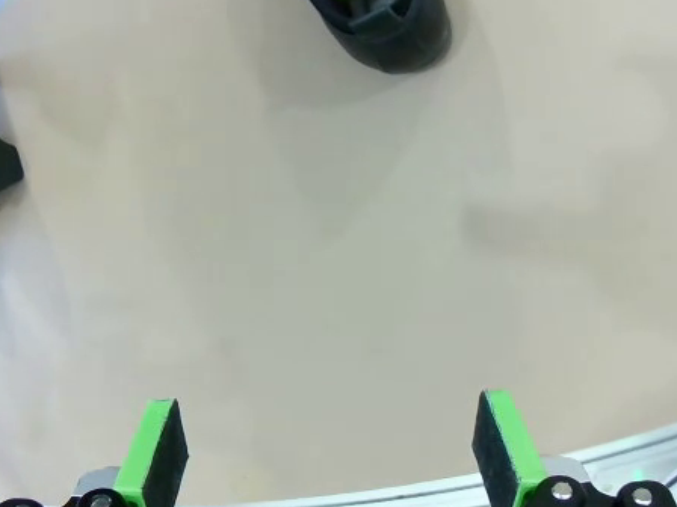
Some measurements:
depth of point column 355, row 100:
38.4 centimetres
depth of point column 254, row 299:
44.5 centimetres
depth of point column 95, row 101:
46.9 centimetres
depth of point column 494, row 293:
37.4 centimetres
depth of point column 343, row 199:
40.2 centimetres
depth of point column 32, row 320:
56.0 centimetres
